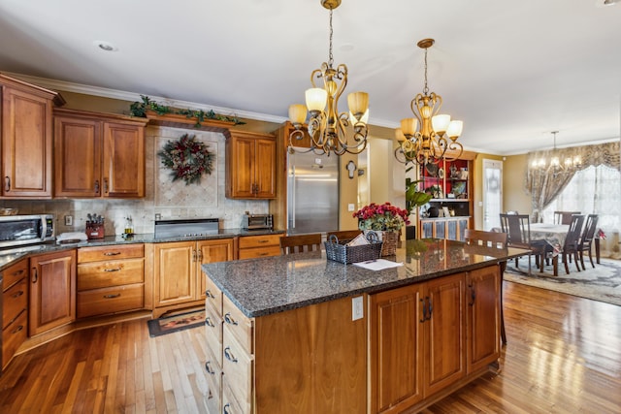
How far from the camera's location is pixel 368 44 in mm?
2520

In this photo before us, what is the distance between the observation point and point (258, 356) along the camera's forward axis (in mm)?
1200

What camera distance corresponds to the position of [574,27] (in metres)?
2.30

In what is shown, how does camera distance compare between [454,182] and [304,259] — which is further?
[454,182]

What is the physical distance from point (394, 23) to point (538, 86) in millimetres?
2443

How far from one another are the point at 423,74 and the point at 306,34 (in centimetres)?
145

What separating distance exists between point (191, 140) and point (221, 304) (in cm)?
304

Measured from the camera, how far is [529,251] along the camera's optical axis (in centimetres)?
272

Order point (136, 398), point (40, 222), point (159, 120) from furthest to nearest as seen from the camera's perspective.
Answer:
1. point (159, 120)
2. point (40, 222)
3. point (136, 398)

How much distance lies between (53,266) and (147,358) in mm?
1274

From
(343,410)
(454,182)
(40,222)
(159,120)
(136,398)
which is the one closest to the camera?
(343,410)

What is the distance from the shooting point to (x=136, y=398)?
199 centimetres

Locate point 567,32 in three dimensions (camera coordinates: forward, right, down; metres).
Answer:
(2.36, 2.09, -1.42)

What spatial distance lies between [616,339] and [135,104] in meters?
5.61

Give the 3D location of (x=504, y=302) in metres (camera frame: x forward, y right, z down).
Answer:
(3.79, 2.52, 1.25)

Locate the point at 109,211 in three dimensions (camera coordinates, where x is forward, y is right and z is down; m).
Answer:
(3.57, -2.47, 0.06)

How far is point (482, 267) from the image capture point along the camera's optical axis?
2041 mm

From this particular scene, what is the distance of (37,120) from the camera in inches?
107

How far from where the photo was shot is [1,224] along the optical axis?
8.34 feet

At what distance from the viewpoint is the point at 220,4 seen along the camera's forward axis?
2.03 meters

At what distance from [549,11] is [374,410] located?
290 cm

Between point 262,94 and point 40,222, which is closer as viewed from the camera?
point 40,222

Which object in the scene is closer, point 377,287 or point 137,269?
point 377,287
